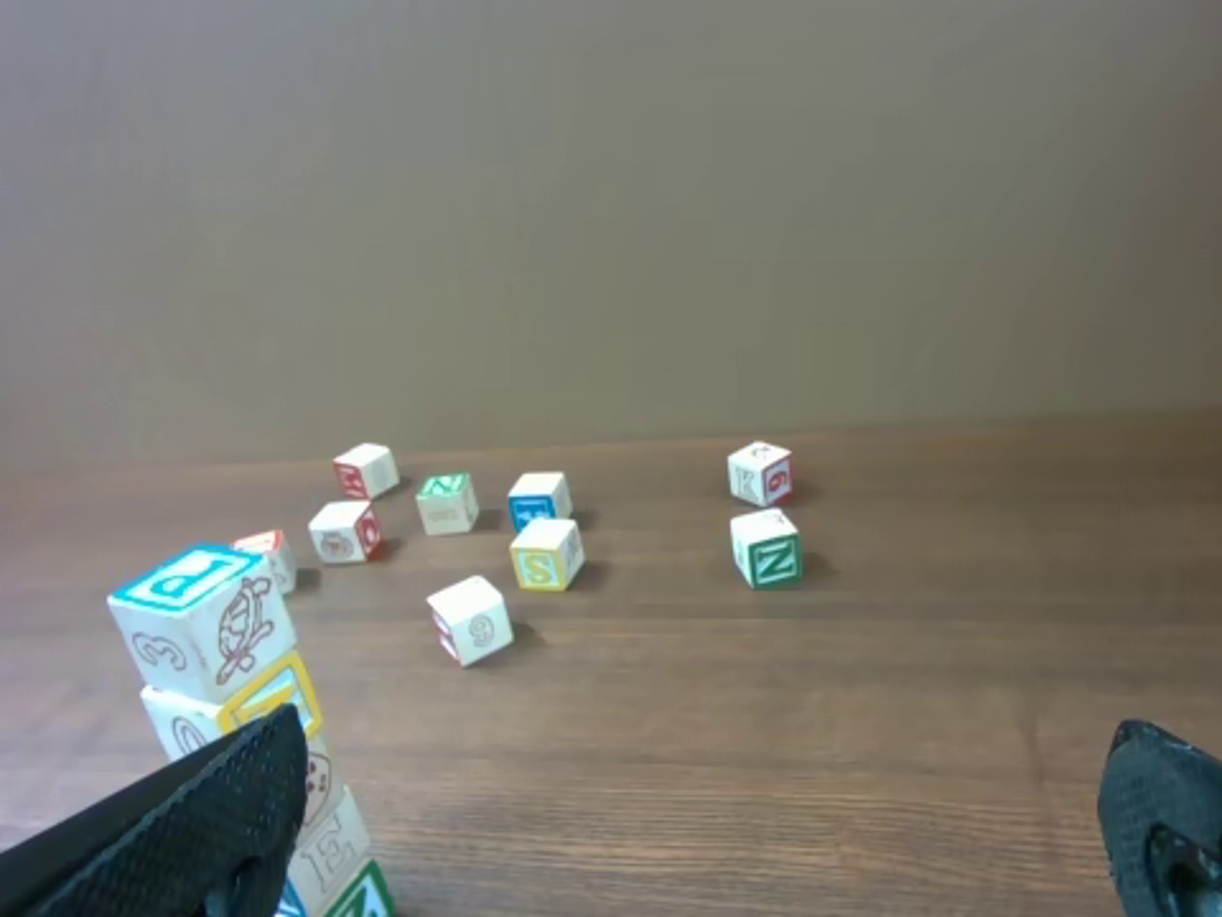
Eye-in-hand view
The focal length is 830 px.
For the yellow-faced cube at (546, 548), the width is 4.0 centimeters.
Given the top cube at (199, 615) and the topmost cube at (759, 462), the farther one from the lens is the topmost cube.
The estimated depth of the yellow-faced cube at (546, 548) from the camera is 46.4 centimeters.
